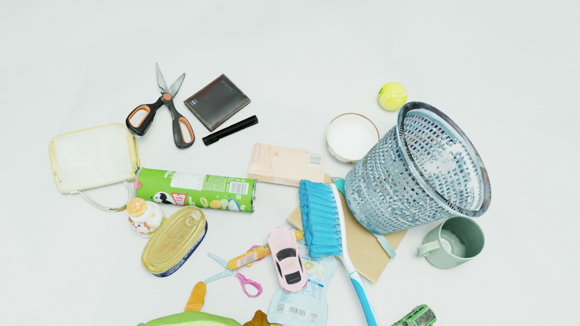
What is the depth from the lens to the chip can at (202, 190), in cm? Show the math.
Edge pixels: (134, 183), (254, 197)
Actual size parallel to the image plane ≈ 24.4 cm
Size in the image = √((254 - 134)² + (197 - 183)²) = 121 px
Focal length ≈ 420 px
Depth = focal length · actual size / size in the image = 420 · 24.4 / 121 = 84.7 cm
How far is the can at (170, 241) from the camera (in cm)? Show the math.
Edge pixels: (202, 210), (148, 271)
Actual size parallel to the image plane ≈ 15.8 cm
Size in the image = √((202 - 148)² + (271 - 210)²) = 81 px
Depth = focal length · actual size / size in the image = 420 · 15.8 / 81 = 81.9 cm
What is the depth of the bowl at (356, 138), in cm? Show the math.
Edge pixels: (326, 138), (379, 138)
Actual size parallel to the image plane ≈ 11.6 cm
Size in the image = 379 - 326 = 53 px
Depth = focal length · actual size / size in the image = 420 · 11.6 / 53 = 91.9 cm
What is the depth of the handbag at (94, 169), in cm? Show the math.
Edge pixels: (50, 161), (140, 162)
Actual size parallel to the image plane ≈ 18.6 cm
Size in the image = √((140 - 50)² + (162 - 161)²) = 90 px
Depth = focal length · actual size / size in the image = 420 · 18.6 / 90 = 86.8 cm
